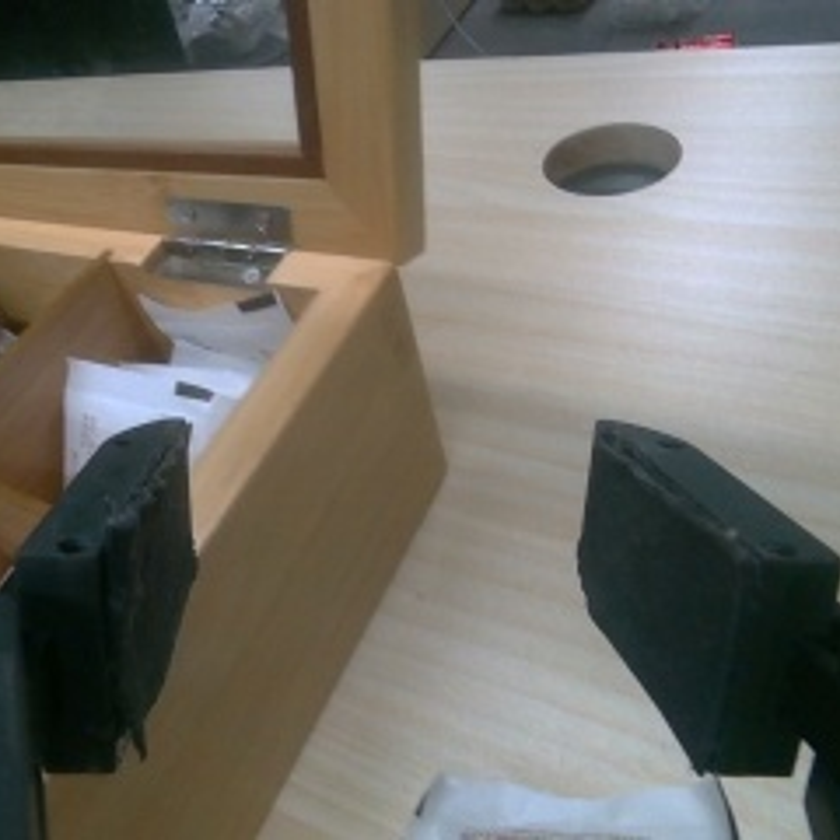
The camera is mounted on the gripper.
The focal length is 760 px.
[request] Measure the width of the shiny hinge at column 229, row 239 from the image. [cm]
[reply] roughly 2.0 cm
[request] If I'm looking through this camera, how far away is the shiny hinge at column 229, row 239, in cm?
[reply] The camera is 18.5 cm from the shiny hinge at column 229, row 239.
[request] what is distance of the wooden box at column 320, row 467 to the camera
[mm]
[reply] 154 mm, roughly.
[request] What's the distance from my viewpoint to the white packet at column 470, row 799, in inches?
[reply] Close to 6.2 in.
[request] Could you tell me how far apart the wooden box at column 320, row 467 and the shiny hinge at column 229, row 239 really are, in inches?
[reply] Roughly 2.6 in.
